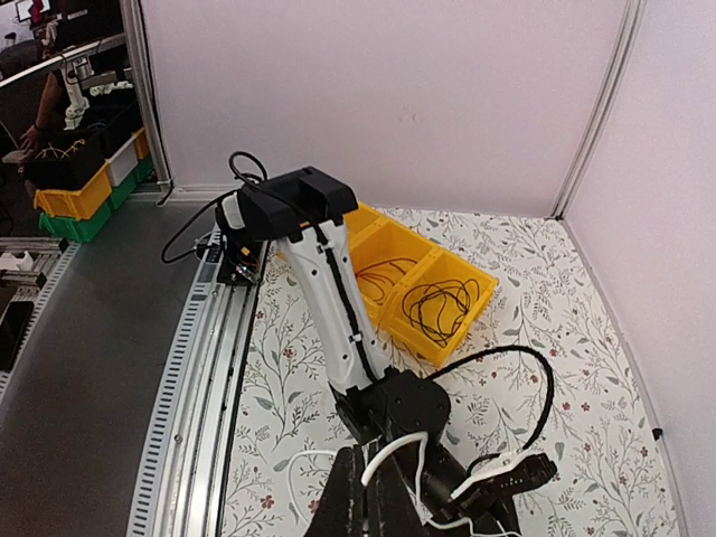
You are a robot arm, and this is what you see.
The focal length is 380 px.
Range to pixel 627,484? (Unit: cm)
Around 43.2cm

Range to pixel 403,408? (Unit: cm)
Around 31.5cm

Range to pixel 43,271? (Unit: cm)
Around 65.7cm

Range to pixel 340,358? (Unit: cm)
Around 37.6cm

Range to pixel 507,374? (Unit: cm)
Around 58.1cm

